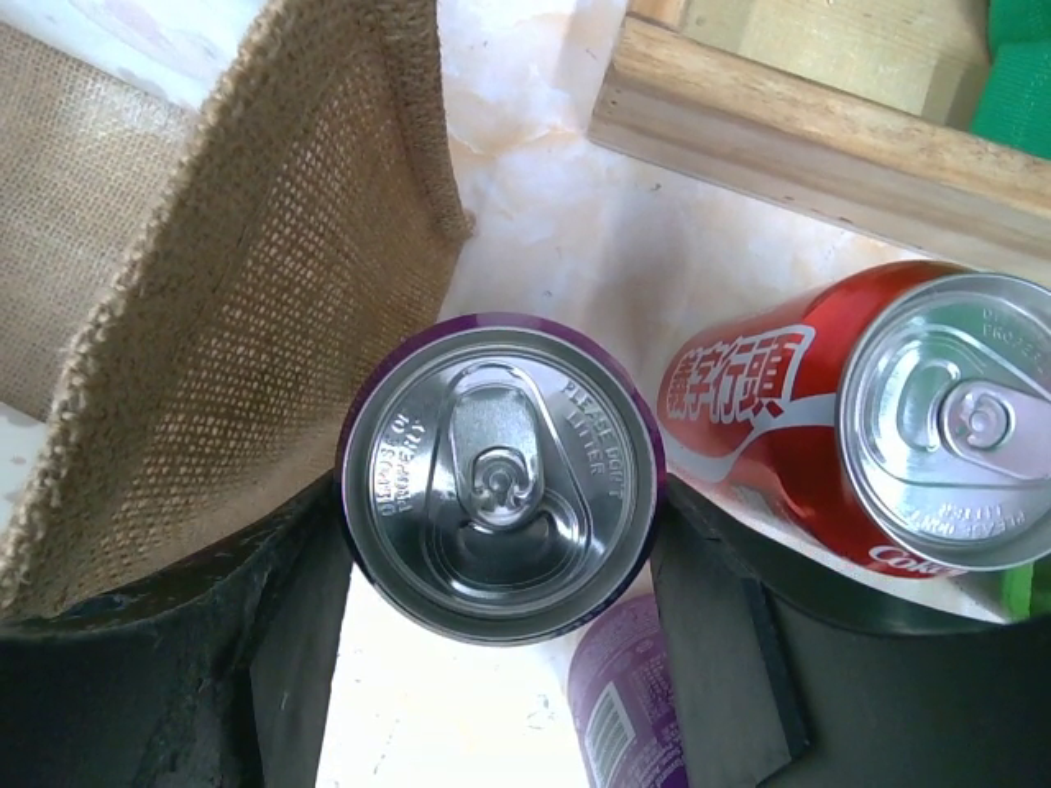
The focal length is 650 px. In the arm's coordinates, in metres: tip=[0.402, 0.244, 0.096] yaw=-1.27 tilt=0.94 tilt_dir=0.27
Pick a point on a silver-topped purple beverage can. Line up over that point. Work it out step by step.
Silver-topped purple beverage can: pixel (501, 458)
Going straight down, the gripper lands at: (509, 486)
Gap right in the picture ≈ -0.003 m
Gap up in the picture ≈ 0.007 m
Picture right, in the arm's axes = (cos(yaw), sin(yaw)) = (cos(-1.27), sin(-1.27)) = (0.296, -0.955)
Picture up, in the arm's axes = (-sin(yaw), cos(yaw)) = (0.955, 0.296)
Move = gap right · picture right + gap up · picture up = -0.003 · (0.296, -0.955) + 0.007 · (0.955, 0.296) = (0.006, 0.005) m
Target = tip + move = (0.402, 0.244) + (0.006, 0.005) = (0.408, 0.249) m
Distance to move = √(0.006² + 0.005²) = 0.008 m
Already lined up (within 0.02 m)? 0.008 < 0.02, so yes
